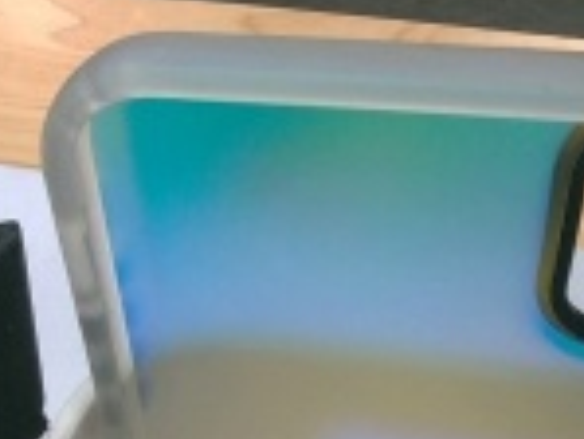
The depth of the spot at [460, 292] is 3.0 inches.
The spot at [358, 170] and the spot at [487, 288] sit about 0.6 inches from each other.
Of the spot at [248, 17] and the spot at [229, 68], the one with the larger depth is the spot at [248, 17].
